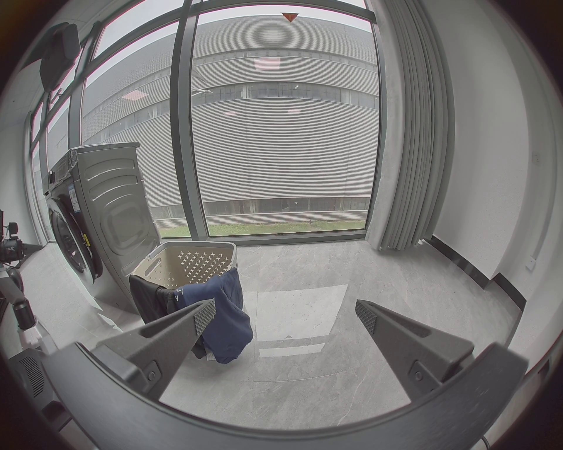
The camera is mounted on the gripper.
<question>Find the depth of the basket located at <185, 264>. Reply in plain English.</question>
<answer>Roughly 63.5 centimetres.</answer>
<question>what's the real distance the basket located at <185, 264> to the surface at <281, 200>
Reply in plain English.</question>
<answer>It's about 79.0 centimetres.</answer>
<question>Looking at this photo, what's the depth of the surface at <306, 245>? Reply in plain English.</question>
<answer>Its depth is about 119.9 centimetres.</answer>
<question>Which one's further back, the surface at <212, 351> or the surface at <354, 110>? Reply in plain English.</question>
<answer>The surface at <354, 110>, it's more distant.</answer>
